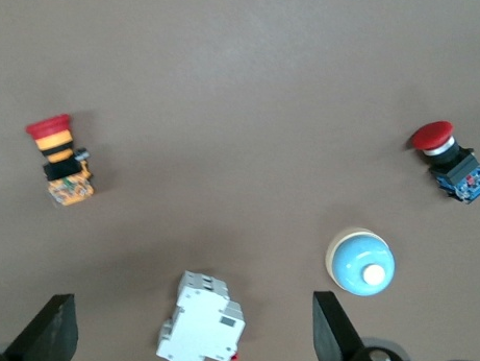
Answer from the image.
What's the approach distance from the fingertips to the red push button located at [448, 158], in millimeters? approx. 215 mm
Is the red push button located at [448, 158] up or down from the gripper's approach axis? up
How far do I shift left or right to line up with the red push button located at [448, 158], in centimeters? right: 22.7 cm
